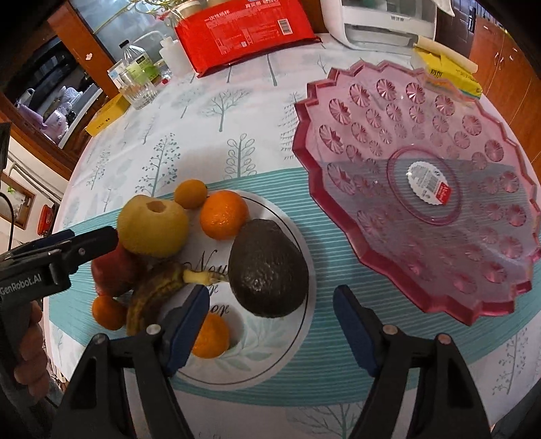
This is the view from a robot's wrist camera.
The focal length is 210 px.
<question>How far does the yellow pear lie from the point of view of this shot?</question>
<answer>153 mm</answer>
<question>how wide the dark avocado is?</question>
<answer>66 mm</answer>
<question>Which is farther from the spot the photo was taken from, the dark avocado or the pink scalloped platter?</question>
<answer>the pink scalloped platter</answer>
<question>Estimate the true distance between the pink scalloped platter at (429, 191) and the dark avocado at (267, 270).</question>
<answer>177 mm</answer>
